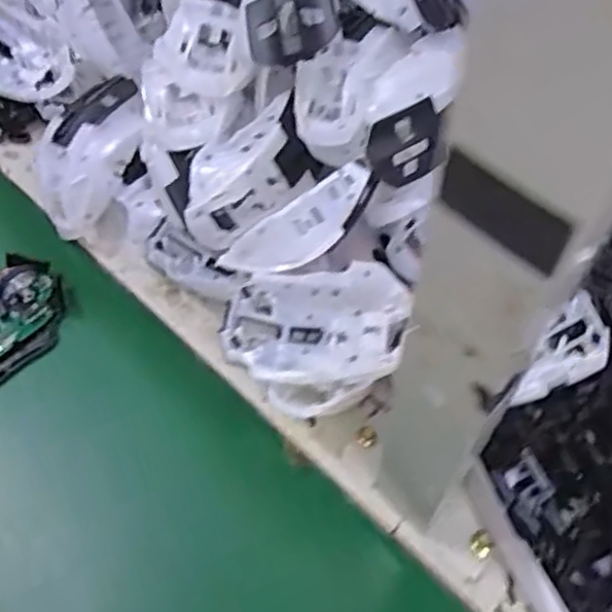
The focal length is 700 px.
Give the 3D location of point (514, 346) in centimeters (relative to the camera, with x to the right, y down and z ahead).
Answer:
(5.7, 1.0, 19.2)

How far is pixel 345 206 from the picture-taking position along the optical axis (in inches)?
15.97

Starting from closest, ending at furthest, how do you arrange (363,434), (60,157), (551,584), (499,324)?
(499,324) → (551,584) → (363,434) → (60,157)

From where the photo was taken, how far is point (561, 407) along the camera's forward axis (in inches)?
16.19

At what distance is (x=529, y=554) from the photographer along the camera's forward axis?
0.40m

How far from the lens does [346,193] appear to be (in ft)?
1.32

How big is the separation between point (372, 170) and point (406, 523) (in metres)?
0.20

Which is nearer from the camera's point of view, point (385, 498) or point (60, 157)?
point (385, 498)

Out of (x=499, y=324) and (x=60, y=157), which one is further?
(x=60, y=157)

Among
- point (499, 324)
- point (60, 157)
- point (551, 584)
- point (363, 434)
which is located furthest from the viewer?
point (60, 157)

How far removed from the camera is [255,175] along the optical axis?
0.42 m

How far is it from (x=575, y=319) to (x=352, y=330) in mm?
129

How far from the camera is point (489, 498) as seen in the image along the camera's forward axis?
0.40 metres

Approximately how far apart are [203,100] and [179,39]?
40 millimetres

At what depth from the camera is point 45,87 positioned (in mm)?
514

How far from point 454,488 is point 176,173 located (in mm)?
250

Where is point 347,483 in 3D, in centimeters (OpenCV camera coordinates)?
(2.5, 9.8, 42.2)

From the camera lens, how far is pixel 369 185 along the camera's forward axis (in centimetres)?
40.9

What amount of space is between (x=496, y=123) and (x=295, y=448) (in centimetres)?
31.9

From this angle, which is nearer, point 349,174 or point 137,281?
point 349,174

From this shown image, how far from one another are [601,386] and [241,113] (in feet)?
0.94

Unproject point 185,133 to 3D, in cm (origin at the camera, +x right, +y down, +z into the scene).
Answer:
(-7.4, -10.7, 42.8)

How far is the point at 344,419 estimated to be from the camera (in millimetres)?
433
